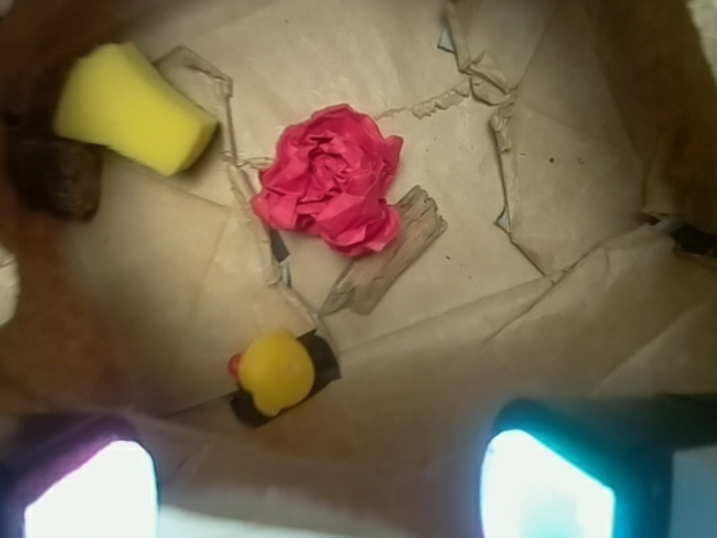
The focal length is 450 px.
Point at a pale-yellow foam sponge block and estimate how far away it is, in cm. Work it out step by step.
Position in the image: (134, 108)
Endpoints: (122, 155), (155, 68)
Size in the image = √((155 − 122)² + (155 − 68)²) = 93 px
Real size ≈ 3.8 cm
Distance = focal length × real size ÷ size in the image = 450 × 3.8 ÷ 93 = 18.4 cm
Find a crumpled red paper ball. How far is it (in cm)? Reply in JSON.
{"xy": [334, 178], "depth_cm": 16.2}
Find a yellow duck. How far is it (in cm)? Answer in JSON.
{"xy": [278, 371], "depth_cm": 19.2}
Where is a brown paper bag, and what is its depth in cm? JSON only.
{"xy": [538, 155], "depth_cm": 18.7}
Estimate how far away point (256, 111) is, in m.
0.20
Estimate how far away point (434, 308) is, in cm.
20.1
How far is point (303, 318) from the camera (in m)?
0.20
